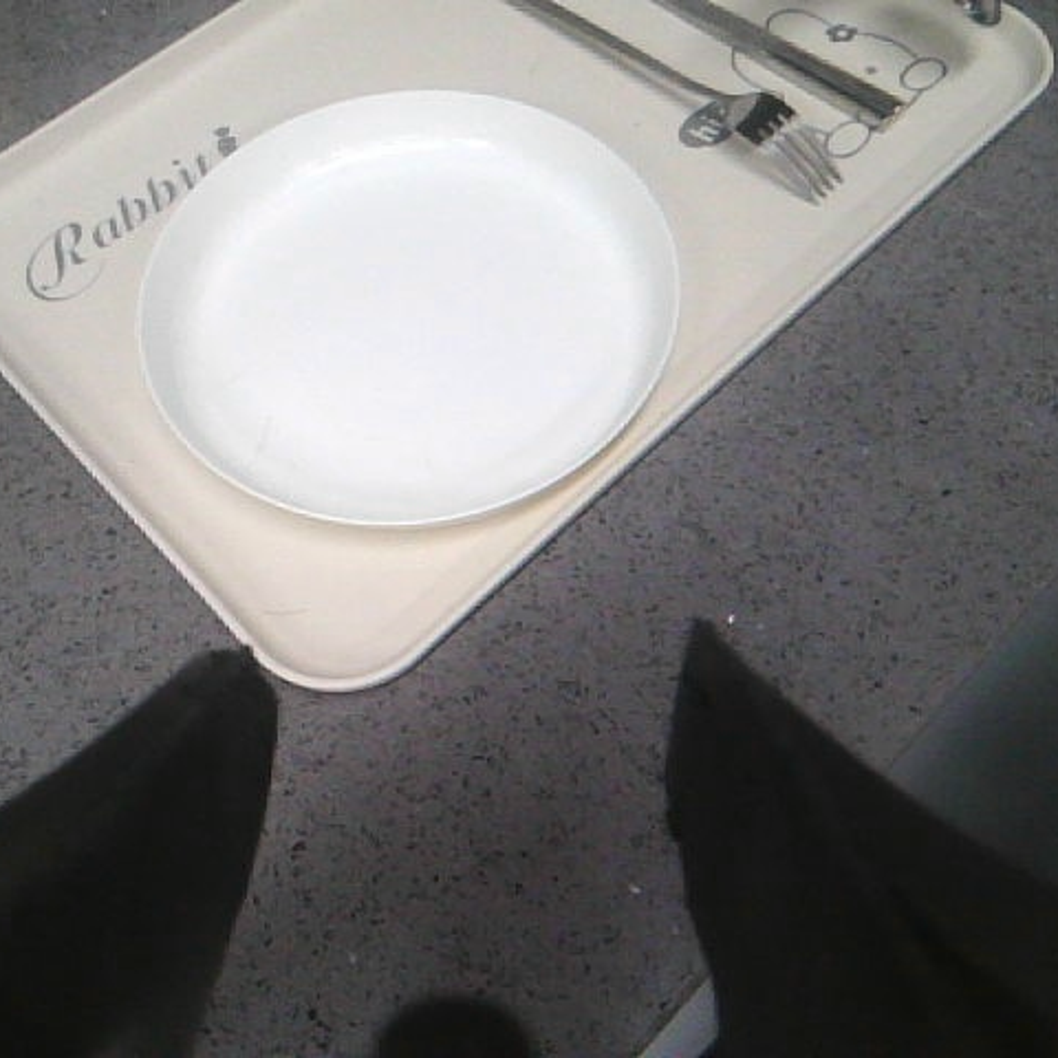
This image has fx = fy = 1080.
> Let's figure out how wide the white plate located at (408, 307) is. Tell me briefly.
It's about 182 millimeters across.
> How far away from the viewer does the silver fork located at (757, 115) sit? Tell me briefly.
Maybe 402 millimeters.
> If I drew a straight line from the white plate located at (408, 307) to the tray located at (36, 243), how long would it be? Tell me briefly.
They're about 149 millimeters apart.
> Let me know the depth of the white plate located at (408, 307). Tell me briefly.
The depth is 384 millimeters.
